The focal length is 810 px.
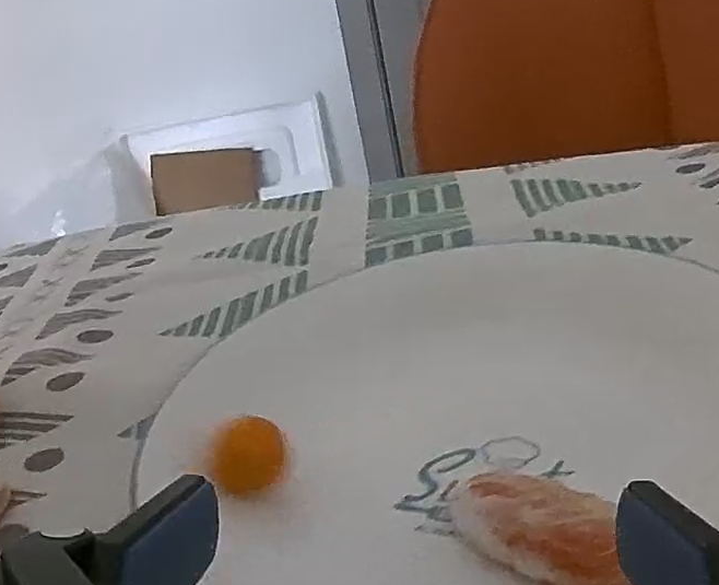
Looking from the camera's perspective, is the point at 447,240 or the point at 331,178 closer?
the point at 447,240

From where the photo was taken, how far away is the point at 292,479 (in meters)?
0.262

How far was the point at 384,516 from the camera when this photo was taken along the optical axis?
0.246m

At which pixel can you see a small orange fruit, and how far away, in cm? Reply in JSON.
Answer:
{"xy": [248, 455], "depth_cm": 24.3}

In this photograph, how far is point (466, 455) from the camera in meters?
0.265

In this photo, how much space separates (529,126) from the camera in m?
0.699

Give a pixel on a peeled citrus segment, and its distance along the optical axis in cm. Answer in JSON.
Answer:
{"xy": [543, 537], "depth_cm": 19.9}

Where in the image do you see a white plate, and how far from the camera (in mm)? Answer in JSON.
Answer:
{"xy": [609, 340], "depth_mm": 281}

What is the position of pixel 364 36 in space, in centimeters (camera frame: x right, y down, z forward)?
(0.6, -53.4, 165.3)

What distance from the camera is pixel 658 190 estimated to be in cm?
43.9

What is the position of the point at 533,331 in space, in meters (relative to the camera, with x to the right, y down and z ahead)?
(0.064, 0.015, 0.298)

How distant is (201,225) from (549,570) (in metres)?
0.381

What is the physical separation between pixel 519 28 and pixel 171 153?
3.991 ft

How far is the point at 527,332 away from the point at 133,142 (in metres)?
1.643

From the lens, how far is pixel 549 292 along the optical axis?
30.2 centimetres

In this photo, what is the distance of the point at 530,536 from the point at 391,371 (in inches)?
4.31

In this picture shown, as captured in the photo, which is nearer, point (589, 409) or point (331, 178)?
point (589, 409)

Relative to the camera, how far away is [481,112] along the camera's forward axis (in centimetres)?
69.0

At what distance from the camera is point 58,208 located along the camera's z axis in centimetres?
169.3

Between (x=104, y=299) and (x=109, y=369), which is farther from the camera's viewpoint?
(x=104, y=299)
